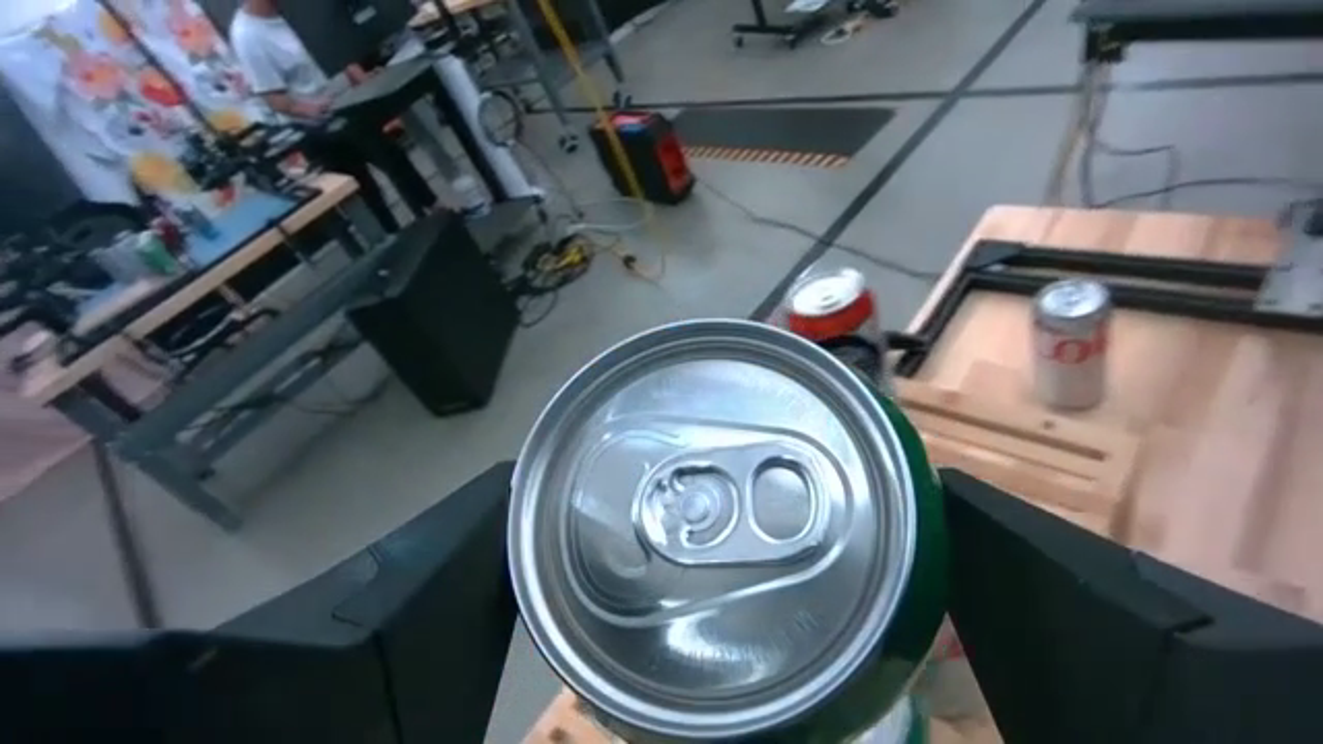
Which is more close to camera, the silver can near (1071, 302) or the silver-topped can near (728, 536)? silver-topped can
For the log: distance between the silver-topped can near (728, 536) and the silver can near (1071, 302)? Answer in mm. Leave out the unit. 648
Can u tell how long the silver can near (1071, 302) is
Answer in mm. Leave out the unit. 130
